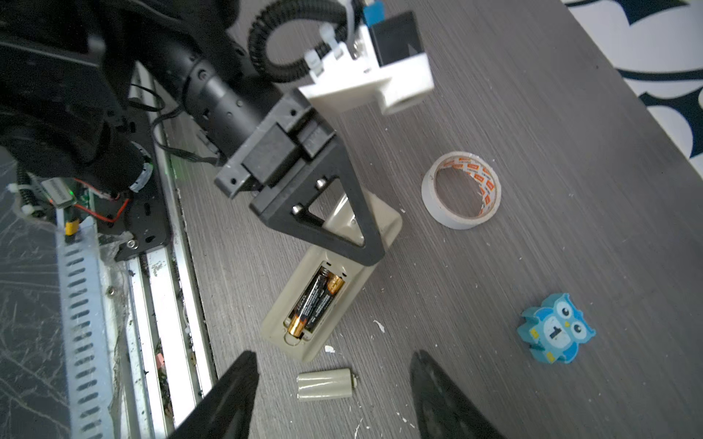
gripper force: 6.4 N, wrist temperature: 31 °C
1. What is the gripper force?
6.4 N.
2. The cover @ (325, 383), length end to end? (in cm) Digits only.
6.4
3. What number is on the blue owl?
The number 1.
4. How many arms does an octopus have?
An octopus has eight arms.
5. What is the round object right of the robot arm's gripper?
It is a roll of tape.
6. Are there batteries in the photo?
Yes, there are batteries in an open compartment.
